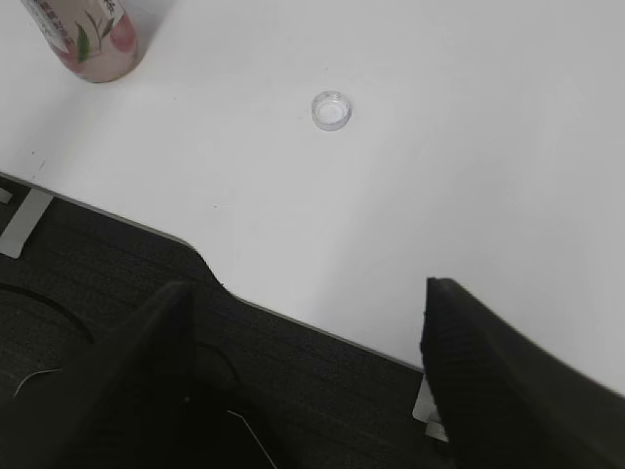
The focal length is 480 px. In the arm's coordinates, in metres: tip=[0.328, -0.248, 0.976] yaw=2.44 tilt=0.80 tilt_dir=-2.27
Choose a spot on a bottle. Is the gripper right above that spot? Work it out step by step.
Bottle: pixel (90, 33)
Going straight down, the gripper lands at: (304, 395)
Offset right in the image ≈ -0.154 m
Offset up in the image ≈ 0.230 m
Image right, in the arm's axes = (cos(yaw), sin(yaw)) = (cos(2.44), sin(2.44)) = (-0.764, 0.645)
Image up, in the arm's axes = (-sin(yaw), cos(yaw)) = (-0.645, -0.764)
Move = offset right · image right + offset up · image up = -0.154 · (-0.764, 0.645) + 0.230 · (-0.645, -0.764) = (-0.031, -0.275) m
Goal = tip + move = (0.328, -0.248) + (-0.031, -0.275) = (0.297, -0.523) m
Length of the move = √((-0.031)² + (-0.275)²) = 0.277 m
Lined up (within 0.02 m)? 0.277 ≥ 0.02, so no
